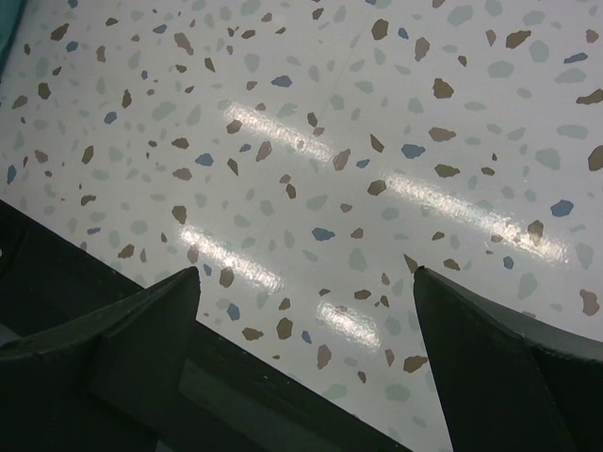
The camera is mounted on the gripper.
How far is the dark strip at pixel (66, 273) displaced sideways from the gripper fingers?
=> Left 24.7 centimetres.
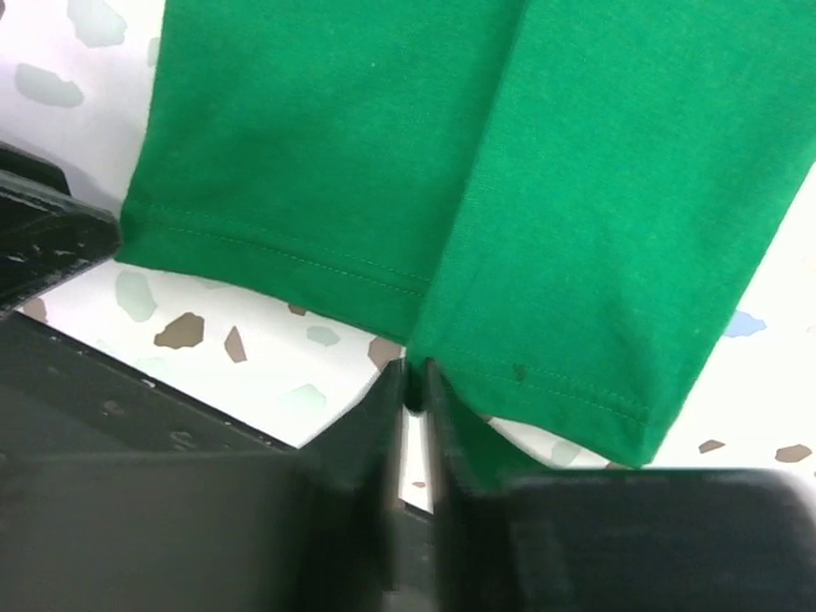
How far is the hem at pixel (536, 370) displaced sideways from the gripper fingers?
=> Right 4.1 centimetres.
